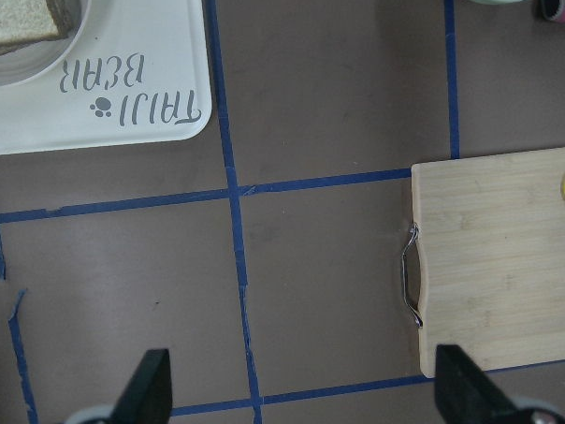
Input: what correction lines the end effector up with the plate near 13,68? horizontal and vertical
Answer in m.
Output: 0.26 m left and 0.15 m up.
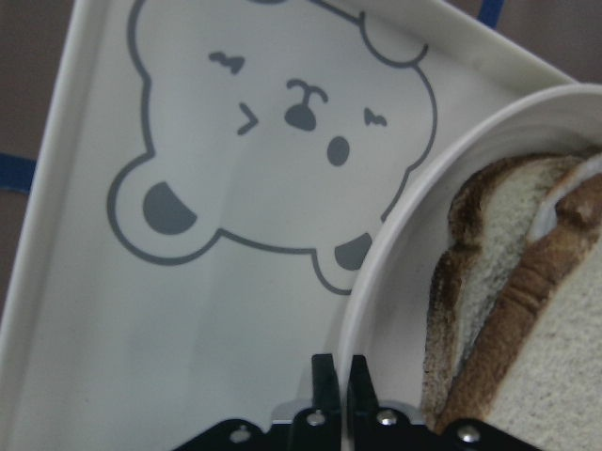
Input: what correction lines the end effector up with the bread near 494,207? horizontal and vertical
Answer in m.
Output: 0.05 m right and 0.07 m up.
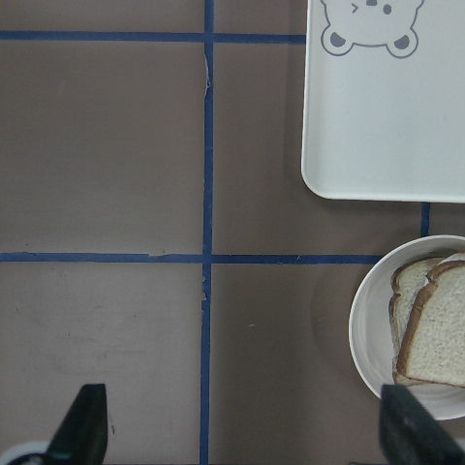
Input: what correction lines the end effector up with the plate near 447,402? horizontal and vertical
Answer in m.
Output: 0.25 m right and 0.16 m down.
